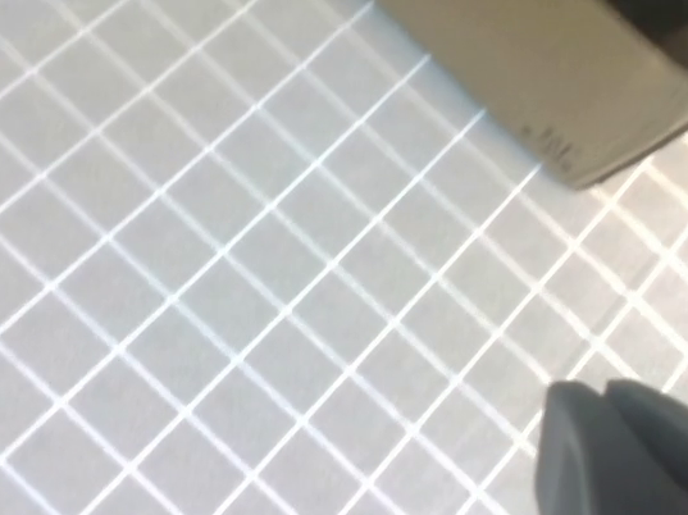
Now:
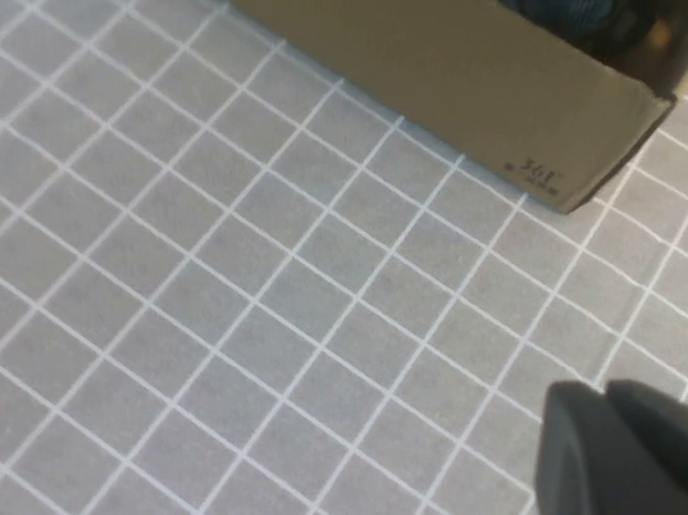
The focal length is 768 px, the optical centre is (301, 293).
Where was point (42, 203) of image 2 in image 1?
[3, 108]
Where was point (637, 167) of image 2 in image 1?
[650, 165]
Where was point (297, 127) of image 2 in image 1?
[296, 67]
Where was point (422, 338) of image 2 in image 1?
[393, 317]
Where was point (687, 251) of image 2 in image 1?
[684, 261]
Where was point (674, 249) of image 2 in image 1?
[672, 256]
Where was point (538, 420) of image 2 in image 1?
[500, 417]
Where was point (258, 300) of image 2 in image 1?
[226, 251]
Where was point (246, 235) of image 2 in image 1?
[223, 177]
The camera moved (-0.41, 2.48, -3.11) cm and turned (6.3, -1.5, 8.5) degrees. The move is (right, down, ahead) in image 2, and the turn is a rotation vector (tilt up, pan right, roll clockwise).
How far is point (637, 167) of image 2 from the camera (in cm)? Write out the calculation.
Match in image 1: (650, 165)
Lens distortion: small
Corrected for the turn = (650, 165) rotated by (-6.3, 1.5, -8.5) degrees = (652, 198)
Shift in y = 198 - 167 = 31 px
Pixels from centre = 198 - 293 = -95 px
Depth = (focal length · move down - pixels from centre · move ahead) / shift = (768 · 2.48 - (-95) · (-3.11)) / 31 = (1904.64 - 295.45) / 31 = 1609.19 / 31 = 51.9 cm
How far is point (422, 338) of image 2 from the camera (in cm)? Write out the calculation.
Match in image 1: (393, 317)
Lens distortion: small
Corrected for the turn = (393, 317) rotated by (-6.3, 1.5, -8.5) degrees = (423, 386)
Shift in y = 386 - 338 = 48 px
Pixels from centre = 386 - 293 = 93 px
Depth = (focal length · move down - pixels from centre · move ahead) / shift = (768 · 2.48 - 93 · (-3.11)) / 48 = (1904.64 - (-289.23)) / 48 = 2193.87 / 48 = 45.7 cm
